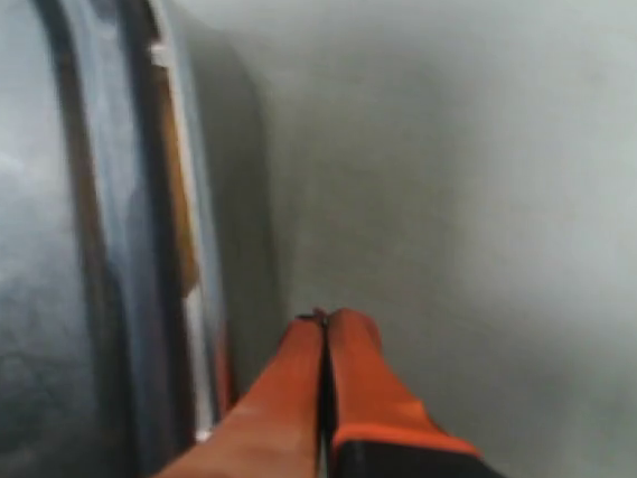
farther of the surface at (x=312, y=450) and the surface at (x=246, y=268): surface at (x=246, y=268)
farther of the surface at (x=200, y=64) and the surface at (x=131, y=156): surface at (x=200, y=64)
the surface at (x=347, y=233) depth from viewpoint (inches): 6.2
distance camera to the surface at (x=380, y=148) (inches): 6.1
lens-to-surface at (x=419, y=345) distance (inches): 6.1
Euclidean distance the surface at (x=380, y=148) to the surface at (x=347, y=233) (inches): 1.0
